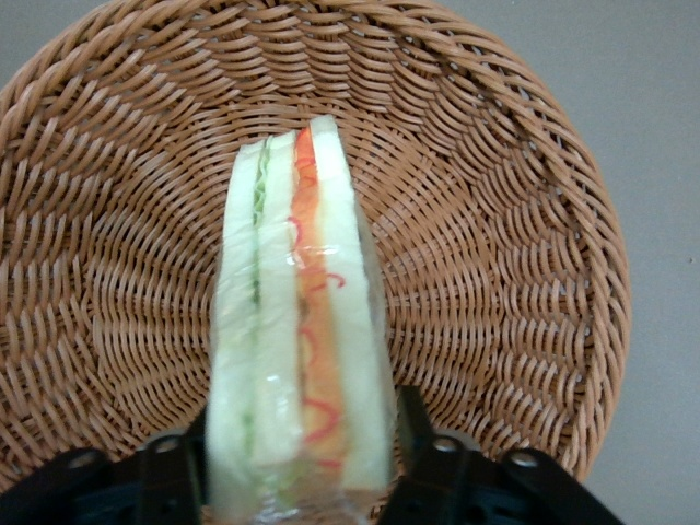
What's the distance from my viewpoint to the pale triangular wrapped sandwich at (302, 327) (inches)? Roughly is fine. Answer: 5 inches
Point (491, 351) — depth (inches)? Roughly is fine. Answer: 9 inches
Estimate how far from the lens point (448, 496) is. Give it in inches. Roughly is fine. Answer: 3 inches
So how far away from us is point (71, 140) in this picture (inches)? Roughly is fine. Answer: 7 inches
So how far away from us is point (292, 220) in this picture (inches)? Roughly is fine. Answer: 6 inches
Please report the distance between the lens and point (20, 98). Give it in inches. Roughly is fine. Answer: 6 inches
